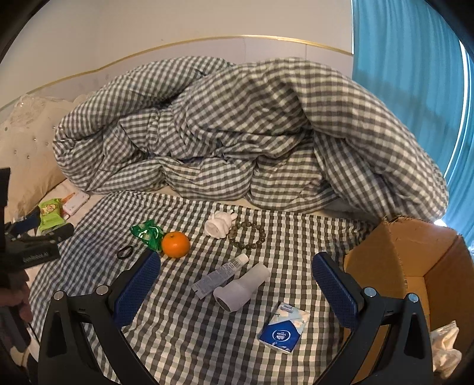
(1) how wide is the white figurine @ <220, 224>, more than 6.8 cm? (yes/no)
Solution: no
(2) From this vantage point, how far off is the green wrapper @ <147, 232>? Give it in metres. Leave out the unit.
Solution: 0.353
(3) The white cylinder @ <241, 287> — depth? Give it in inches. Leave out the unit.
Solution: 10.3
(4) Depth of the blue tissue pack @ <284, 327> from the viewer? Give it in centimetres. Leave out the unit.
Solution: 21.0
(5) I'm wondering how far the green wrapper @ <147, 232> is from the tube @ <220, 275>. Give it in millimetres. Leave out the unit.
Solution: 182
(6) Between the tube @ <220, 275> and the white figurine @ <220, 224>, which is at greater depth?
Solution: white figurine
